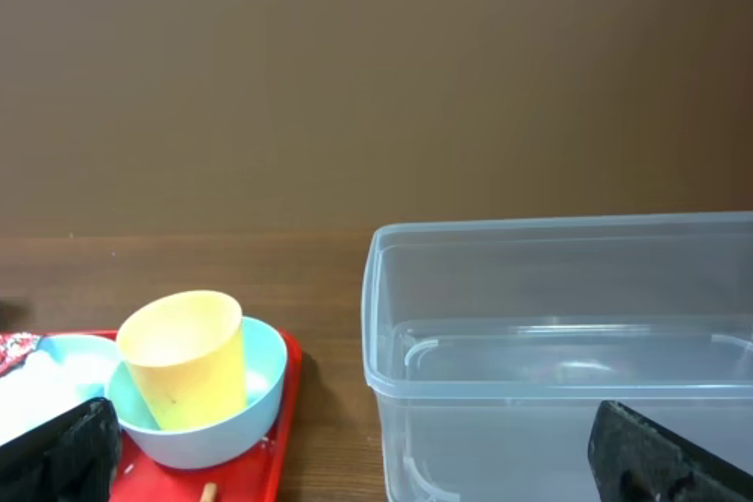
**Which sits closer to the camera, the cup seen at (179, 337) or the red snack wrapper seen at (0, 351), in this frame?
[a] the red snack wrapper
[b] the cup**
b

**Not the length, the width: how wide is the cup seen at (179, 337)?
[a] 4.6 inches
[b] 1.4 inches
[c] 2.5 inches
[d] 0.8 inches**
c

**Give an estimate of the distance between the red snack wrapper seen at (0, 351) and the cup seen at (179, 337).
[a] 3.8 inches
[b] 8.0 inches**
b

